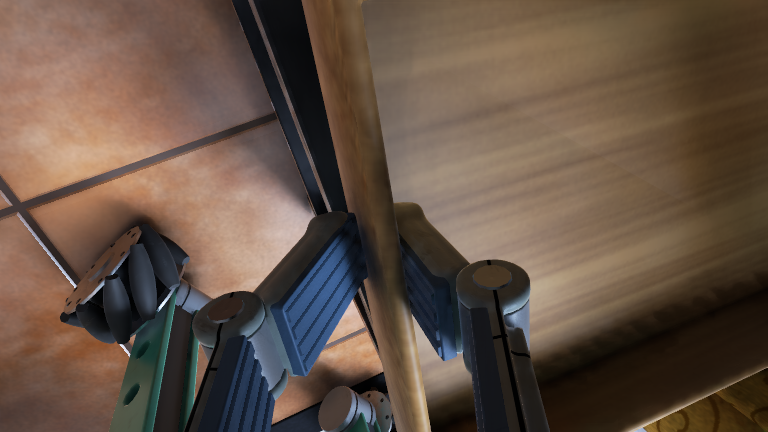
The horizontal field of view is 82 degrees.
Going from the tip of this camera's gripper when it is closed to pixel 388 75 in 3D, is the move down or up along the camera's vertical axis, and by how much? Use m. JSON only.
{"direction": "up", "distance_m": 0.050}

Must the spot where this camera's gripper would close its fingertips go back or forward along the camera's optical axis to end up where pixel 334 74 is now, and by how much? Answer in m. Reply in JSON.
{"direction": "back", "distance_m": 0.028}

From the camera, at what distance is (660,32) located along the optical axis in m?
0.144

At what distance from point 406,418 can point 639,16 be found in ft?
0.492

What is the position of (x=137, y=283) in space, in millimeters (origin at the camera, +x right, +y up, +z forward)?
(-215, -59, 386)

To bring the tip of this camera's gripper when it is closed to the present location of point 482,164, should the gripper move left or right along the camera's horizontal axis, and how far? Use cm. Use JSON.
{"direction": "right", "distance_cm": 3.6}

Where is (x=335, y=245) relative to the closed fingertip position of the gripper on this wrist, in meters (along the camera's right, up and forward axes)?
(-0.009, 0.004, -0.009)

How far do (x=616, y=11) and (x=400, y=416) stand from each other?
153mm

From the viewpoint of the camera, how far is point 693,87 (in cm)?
15.9

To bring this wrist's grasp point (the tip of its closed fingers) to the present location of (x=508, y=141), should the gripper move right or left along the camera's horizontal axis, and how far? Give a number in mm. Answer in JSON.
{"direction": "right", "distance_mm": 44}

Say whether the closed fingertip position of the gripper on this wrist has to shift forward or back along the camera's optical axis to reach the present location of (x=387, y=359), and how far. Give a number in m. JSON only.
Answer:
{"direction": "forward", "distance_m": 0.024}

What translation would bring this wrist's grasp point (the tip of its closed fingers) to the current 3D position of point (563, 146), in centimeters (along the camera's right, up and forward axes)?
(6.5, 3.5, 2.4)

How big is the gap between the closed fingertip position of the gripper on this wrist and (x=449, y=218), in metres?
0.035

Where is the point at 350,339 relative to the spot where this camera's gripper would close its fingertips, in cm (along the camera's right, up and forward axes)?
(-4.3, -16.1, 49.1)

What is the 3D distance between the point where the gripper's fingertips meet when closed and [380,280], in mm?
10

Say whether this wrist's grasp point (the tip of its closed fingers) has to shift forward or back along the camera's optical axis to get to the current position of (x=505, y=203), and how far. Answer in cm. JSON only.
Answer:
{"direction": "forward", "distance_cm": 2.6}

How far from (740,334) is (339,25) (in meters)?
0.236

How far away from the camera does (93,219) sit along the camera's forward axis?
44.5 cm

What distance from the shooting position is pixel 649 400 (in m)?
0.187

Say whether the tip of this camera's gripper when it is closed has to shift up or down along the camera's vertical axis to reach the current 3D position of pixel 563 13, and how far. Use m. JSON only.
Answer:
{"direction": "up", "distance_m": 0.071}
